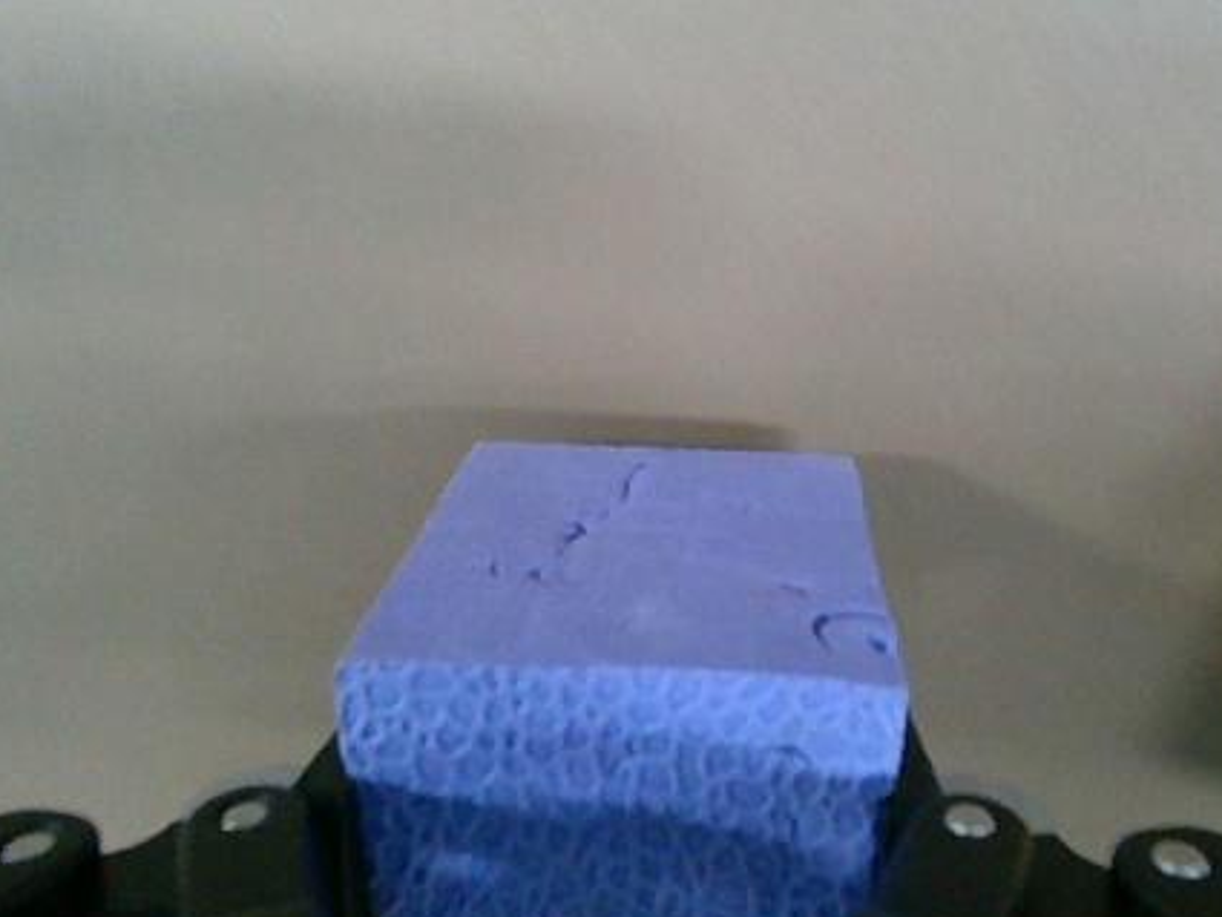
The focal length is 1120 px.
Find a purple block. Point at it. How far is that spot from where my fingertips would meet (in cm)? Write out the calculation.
Where the fingertips would meet: pixel (640, 746), depth: about 16.4 cm
Purple block: pixel (622, 685), depth: about 11.5 cm
Ahead = object depth - fingertip depth = 11.5 - 16.4 = -4.9 cm
Right of the fingertips: about 0.1 cm
Down from the fingertips: about -2.5 cm
Straight-line distance = sqrt(ahead^2 + right^2 + down^2) = sqrt((-4.9)^2 + 0.1^2 + (-2.5)^2) = 5.5 cm
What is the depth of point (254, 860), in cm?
10.5
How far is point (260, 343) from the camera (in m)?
0.19
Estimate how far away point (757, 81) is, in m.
0.18
